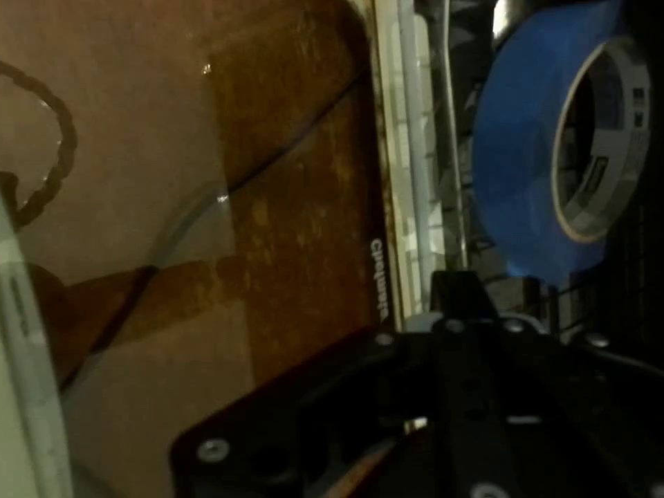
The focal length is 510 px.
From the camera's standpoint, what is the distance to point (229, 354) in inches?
8.71

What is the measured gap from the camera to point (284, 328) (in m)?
0.236

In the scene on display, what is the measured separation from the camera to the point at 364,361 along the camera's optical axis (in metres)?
0.110

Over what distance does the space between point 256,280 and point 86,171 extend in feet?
0.261

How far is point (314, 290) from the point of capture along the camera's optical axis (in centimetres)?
24.4

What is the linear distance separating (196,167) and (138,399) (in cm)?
9.4

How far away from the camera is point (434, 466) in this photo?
0.081m

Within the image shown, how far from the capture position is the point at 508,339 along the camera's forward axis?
11.9cm

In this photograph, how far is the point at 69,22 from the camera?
0.178m

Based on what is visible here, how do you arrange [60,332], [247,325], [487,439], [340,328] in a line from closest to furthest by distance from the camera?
[487,439] → [60,332] → [247,325] → [340,328]

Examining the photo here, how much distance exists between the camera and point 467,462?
73 millimetres

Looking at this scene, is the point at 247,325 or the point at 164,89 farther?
the point at 247,325

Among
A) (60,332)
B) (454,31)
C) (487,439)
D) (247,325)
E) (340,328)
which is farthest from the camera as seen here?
(340,328)

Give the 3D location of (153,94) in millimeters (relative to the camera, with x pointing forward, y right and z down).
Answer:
(196, -67, -58)

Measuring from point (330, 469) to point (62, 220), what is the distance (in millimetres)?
132

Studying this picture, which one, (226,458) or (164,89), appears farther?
(164,89)

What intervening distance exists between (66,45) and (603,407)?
0.192 meters

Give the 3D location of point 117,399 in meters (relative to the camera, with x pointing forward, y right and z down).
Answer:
(0.196, -0.080, 0.057)

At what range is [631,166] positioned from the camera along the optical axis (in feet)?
0.707

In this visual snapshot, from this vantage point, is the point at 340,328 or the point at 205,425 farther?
the point at 340,328

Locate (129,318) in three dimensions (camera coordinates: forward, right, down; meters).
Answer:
(0.196, -0.076, 0.026)

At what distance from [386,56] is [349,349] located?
140mm

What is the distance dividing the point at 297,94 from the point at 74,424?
0.524 ft
